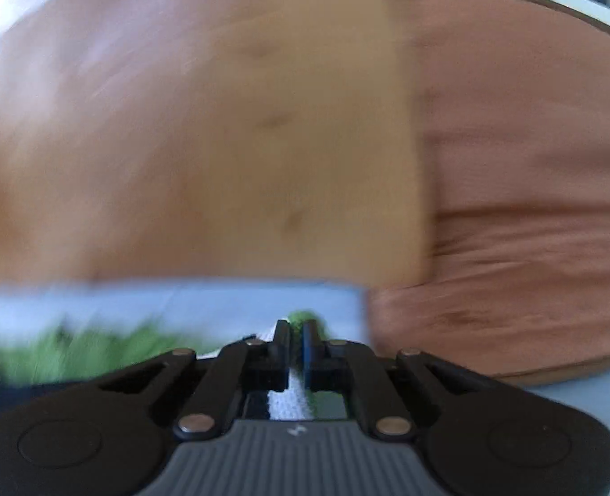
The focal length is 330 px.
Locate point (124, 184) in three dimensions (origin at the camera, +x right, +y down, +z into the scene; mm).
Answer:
(-116, -41, 189)

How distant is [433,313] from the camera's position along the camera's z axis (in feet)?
0.628

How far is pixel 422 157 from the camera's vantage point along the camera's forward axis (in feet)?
0.530

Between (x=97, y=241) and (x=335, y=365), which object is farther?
(x=97, y=241)

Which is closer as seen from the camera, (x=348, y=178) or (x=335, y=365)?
(x=335, y=365)

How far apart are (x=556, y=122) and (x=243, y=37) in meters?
0.180

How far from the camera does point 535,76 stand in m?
0.133

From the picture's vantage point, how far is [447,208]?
17.0 centimetres

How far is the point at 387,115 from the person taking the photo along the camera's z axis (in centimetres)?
15.6

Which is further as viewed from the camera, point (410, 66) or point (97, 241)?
point (97, 241)

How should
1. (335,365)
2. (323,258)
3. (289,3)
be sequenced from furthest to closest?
(323,258) → (289,3) → (335,365)

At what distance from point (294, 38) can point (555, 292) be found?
221 mm

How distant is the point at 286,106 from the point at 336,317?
12.7 centimetres

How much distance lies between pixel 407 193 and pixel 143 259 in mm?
174

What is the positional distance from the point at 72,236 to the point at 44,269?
0.194ft

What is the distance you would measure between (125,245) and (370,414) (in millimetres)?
204

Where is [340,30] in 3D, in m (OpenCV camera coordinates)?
(0.018, -0.110, 0.142)

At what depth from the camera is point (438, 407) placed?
0.202 feet

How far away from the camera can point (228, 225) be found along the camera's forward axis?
0.631ft

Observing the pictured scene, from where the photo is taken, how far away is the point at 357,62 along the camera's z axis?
148 mm

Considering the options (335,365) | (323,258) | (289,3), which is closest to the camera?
(335,365)

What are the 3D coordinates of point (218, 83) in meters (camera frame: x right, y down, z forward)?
(-0.047, -0.089, 0.160)

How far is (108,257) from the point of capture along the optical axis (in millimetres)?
213
